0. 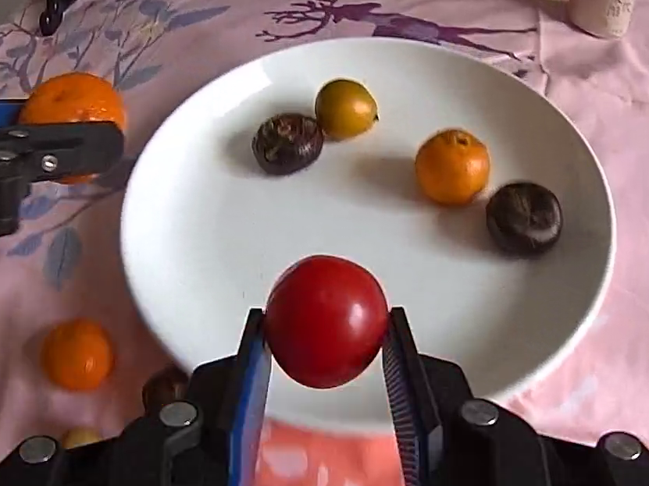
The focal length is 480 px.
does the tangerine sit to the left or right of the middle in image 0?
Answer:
right
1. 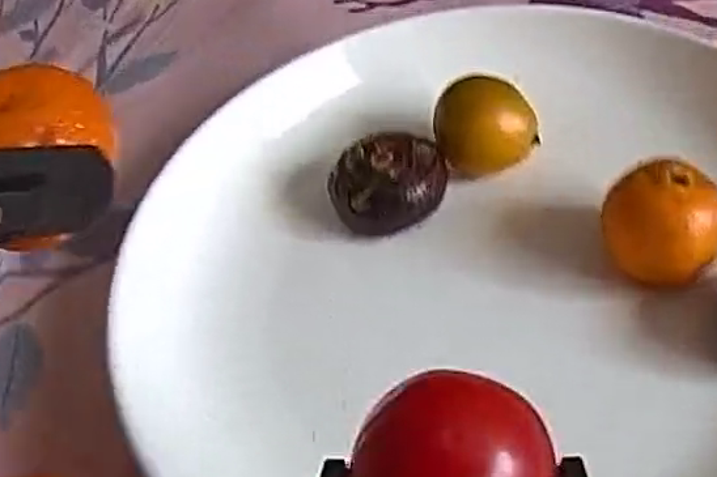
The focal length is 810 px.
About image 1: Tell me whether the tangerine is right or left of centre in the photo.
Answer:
right
